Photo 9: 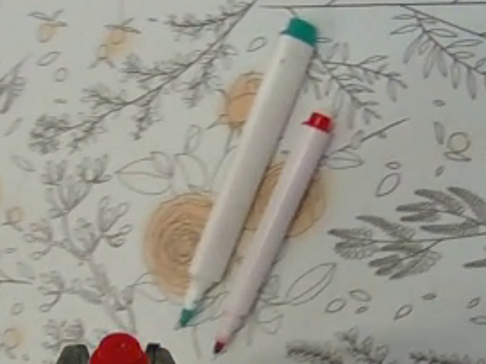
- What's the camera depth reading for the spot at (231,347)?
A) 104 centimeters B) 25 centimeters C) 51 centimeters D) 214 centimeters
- B
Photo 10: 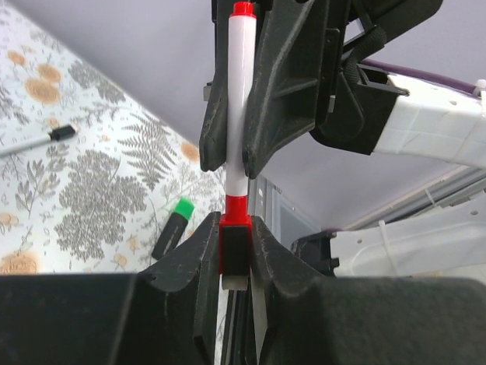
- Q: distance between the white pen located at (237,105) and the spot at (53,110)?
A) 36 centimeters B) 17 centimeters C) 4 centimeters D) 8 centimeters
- A
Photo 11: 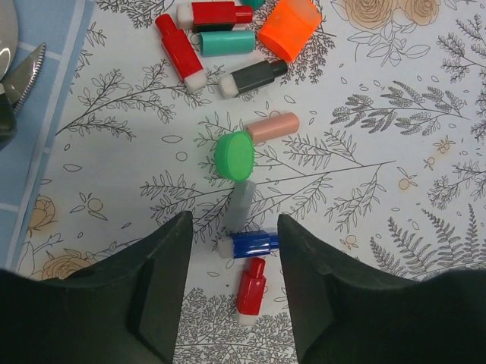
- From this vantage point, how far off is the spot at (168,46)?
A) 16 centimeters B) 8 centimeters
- A
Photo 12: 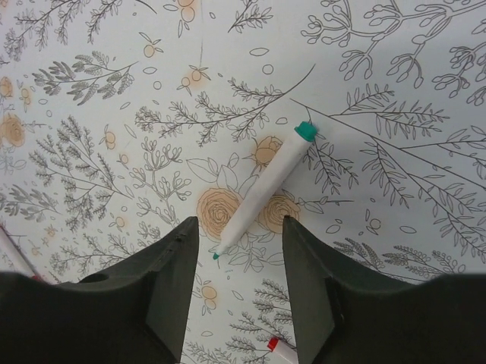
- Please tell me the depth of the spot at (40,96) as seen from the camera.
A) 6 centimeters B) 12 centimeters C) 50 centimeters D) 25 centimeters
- D
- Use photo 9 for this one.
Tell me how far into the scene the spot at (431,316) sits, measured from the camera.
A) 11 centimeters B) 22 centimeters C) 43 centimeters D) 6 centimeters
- B
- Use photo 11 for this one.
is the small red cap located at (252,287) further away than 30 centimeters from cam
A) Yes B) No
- B
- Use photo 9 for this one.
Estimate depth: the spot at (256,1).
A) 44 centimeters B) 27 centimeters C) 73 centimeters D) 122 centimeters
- B
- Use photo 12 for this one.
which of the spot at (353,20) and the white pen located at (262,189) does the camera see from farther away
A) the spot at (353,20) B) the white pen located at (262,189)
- B
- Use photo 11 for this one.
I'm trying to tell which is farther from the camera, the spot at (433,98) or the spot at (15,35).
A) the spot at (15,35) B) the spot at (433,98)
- B
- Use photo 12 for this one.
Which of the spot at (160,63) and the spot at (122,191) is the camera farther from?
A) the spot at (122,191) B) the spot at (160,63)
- A
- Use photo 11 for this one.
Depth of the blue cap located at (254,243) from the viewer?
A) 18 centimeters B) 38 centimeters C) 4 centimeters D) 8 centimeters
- A
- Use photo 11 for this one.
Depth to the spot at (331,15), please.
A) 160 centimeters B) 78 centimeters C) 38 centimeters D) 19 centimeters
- D
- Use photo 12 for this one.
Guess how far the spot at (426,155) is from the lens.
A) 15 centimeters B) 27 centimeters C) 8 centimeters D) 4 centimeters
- A
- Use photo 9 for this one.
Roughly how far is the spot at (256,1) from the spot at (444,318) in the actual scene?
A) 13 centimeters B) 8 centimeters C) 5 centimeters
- A
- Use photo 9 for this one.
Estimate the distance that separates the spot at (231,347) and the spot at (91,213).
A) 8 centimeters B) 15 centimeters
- A
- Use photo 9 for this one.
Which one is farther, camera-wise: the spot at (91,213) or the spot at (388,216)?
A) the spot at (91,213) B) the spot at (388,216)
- A
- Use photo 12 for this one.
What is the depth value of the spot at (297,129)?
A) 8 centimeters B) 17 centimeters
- B
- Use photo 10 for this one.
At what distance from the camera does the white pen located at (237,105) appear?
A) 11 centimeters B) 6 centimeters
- A
